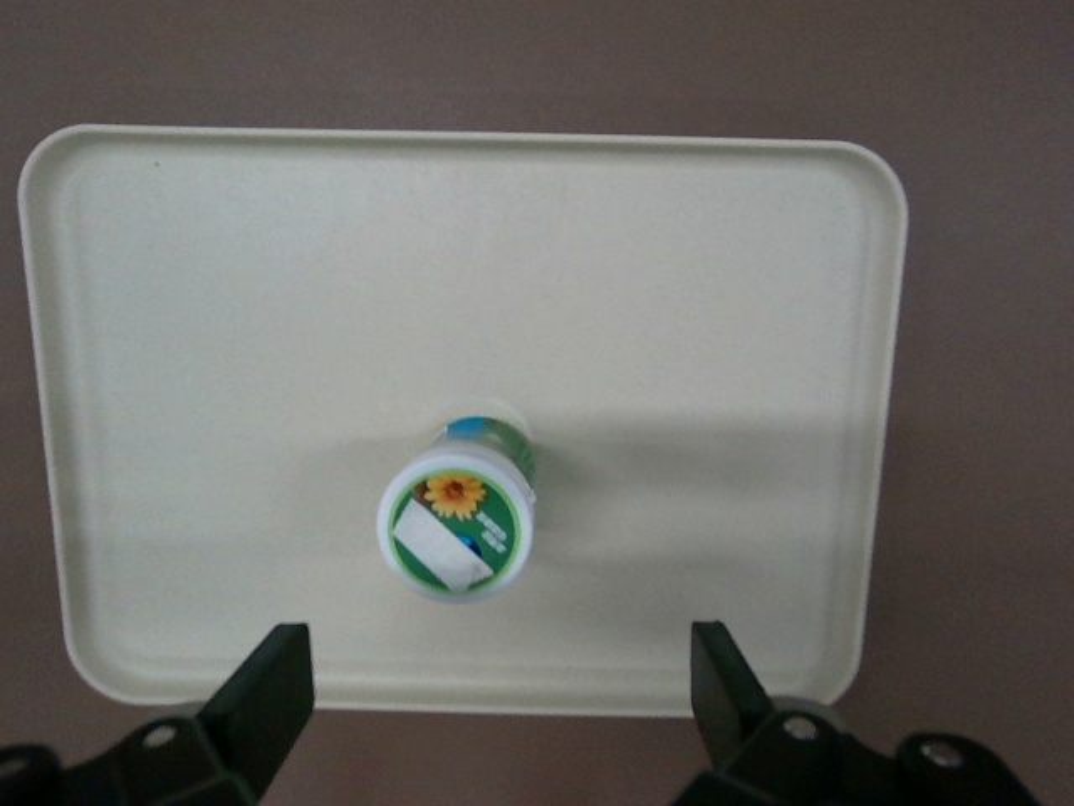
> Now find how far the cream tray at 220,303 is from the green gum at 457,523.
0.164 m
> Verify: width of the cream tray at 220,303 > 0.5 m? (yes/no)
no
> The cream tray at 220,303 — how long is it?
0.391 m
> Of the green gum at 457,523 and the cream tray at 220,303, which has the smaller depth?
the green gum
